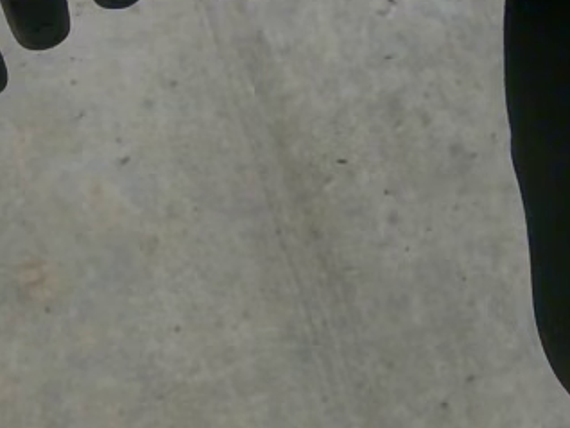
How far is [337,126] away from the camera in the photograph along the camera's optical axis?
28.91 inches

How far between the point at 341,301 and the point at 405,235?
98 mm

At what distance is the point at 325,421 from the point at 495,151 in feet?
1.121

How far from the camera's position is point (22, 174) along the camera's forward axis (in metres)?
0.655

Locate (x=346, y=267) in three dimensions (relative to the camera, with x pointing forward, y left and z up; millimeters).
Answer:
(717, -62, -55)

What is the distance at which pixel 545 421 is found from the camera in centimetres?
74.6

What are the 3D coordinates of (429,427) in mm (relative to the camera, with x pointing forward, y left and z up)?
(715, -148, -220)

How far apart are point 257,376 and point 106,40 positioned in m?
0.359

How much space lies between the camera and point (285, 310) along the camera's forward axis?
27.42 inches

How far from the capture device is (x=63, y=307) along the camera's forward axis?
0.647 meters

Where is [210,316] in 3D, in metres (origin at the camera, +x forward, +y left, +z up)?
(0.678, 0.073, -0.100)

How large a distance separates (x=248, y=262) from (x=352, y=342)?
134 millimetres

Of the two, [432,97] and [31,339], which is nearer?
[31,339]

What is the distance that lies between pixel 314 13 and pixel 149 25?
6.70 inches

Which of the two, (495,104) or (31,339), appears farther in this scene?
(495,104)

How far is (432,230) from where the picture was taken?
74.4cm

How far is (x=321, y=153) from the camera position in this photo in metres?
0.726

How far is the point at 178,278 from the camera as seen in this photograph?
676 millimetres

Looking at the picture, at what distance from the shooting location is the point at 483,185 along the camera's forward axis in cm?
76.5

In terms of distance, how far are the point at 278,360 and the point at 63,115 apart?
315mm
